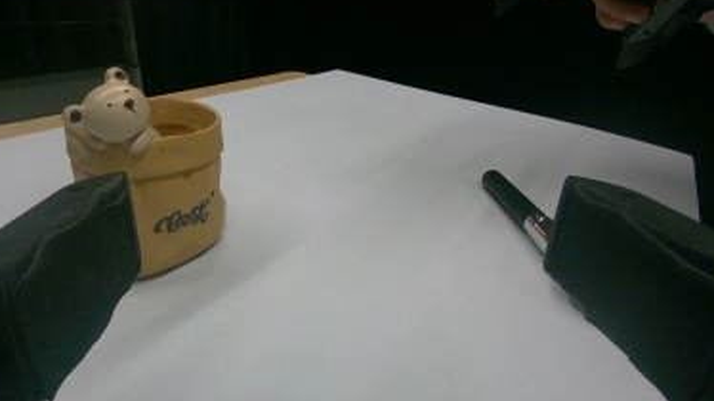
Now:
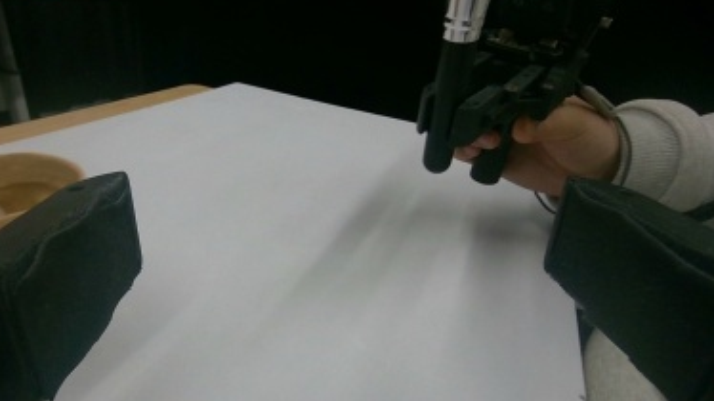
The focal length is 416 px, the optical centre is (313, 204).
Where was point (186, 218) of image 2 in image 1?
[292, 178]
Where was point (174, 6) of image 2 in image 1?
[278, 1]
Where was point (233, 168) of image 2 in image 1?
[335, 140]
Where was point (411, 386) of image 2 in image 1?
[513, 339]
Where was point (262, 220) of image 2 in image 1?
[363, 185]
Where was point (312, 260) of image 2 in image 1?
[412, 222]
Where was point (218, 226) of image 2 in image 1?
[322, 186]
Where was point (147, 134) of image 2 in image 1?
[256, 108]
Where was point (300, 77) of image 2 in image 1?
[396, 68]
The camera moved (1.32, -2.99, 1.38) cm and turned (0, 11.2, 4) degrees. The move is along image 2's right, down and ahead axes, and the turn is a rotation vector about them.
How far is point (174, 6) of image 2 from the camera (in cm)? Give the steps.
Match in image 1: (278, 1)
Lens distortion: small
Without the rotation = (278, 1) rotated by (0, -11.2, -4) degrees = (179, -1)
Shift in y = -1 - 6 = -7 px, too small to triangulate
Estimated depth ≈ 131.9 cm
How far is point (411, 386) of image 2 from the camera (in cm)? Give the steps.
Match in image 1: (513, 339)
Lens distortion: small
Without the rotation = (513, 339) rotated by (0, -11.2, -4) degrees = (428, 319)
Shift in y = 319 - 386 = -67 px
Pixels from centre = 319 - 204 = 115 px
Depth = (focal length * move down - pixels from centre * move ahead) / shift = (416 * (-2.99) - 115 * 1.38) / (-67) = (-1243.84 - 158.7) / (-67) = -1402.54 / (-67) = 20.9 cm
